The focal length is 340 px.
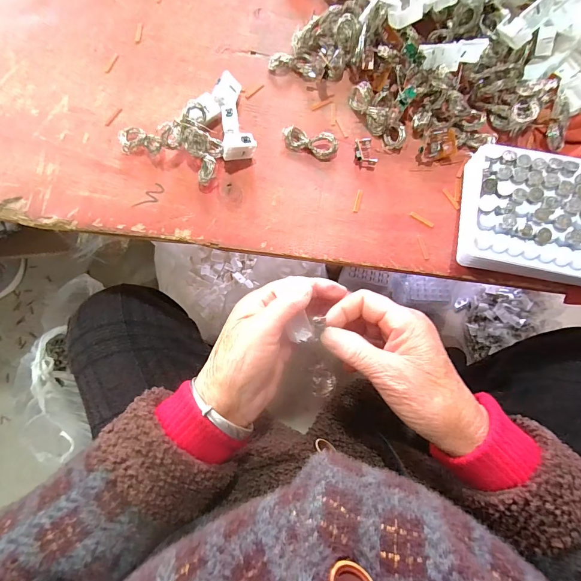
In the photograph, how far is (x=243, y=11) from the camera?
1.128 ft

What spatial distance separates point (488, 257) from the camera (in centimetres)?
26.2

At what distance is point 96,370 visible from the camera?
13.69 inches

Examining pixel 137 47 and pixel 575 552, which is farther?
pixel 137 47

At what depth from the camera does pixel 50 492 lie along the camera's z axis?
0.22m

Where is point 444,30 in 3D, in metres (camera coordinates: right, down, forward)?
(0.143, -0.241, 0.314)

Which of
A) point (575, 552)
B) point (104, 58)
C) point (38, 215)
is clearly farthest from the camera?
point (104, 58)

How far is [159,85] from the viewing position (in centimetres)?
32.9

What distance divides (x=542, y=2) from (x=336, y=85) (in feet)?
0.59

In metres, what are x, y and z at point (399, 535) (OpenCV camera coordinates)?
(0.049, 0.110, 0.152)

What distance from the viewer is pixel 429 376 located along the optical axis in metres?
0.22

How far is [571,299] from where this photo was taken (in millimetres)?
287

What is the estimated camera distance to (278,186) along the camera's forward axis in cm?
30.4

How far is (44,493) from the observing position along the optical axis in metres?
0.23

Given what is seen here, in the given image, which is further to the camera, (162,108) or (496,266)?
(162,108)

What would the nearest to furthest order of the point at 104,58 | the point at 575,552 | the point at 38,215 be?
the point at 575,552
the point at 38,215
the point at 104,58

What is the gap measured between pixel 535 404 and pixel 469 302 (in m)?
0.44

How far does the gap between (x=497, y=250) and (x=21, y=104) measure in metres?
0.45

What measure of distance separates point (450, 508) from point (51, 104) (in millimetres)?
453

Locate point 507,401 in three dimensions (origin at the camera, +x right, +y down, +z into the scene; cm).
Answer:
(24.9, 12.7, 39.0)

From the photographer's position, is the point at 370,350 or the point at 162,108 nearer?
the point at 370,350

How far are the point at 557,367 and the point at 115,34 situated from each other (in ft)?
1.91

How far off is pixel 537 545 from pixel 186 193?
0.36 m
